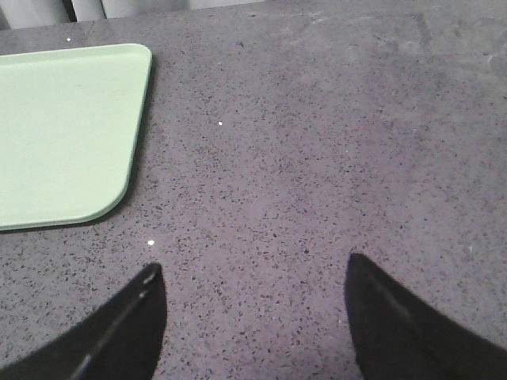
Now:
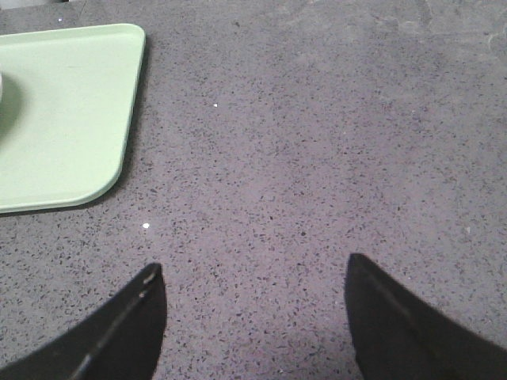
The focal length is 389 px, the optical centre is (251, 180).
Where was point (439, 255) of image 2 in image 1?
[441, 274]
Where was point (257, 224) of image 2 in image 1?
[260, 241]
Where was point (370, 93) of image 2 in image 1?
[371, 112]
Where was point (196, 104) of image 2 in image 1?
[200, 123]
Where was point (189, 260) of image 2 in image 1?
[193, 278]
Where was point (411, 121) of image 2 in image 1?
[412, 140]
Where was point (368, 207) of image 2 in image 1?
[371, 225]
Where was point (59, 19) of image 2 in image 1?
[68, 38]
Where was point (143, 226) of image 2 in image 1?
[148, 243]
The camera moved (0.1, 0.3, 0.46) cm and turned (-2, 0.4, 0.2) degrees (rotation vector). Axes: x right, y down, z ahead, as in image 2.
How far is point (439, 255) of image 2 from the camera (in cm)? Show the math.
In image 1: (441, 274)
Lens distortion: small
Corrected for the turn = (441, 274) rotated by (2, -0.4, -0.2) degrees = (436, 259)
Shift in y = 259 - 255 = 4 px, too small to triangulate
Depth by eye ≈ 26.3 cm
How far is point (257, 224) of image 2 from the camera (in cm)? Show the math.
In image 1: (260, 241)
Lens distortion: small
Corrected for the turn = (260, 241) rotated by (2, -0.4, -0.2) degrees = (257, 227)
Shift in y = 227 - 224 = 3 px, too small to triangulate
Depth by eye ≈ 28.7 cm
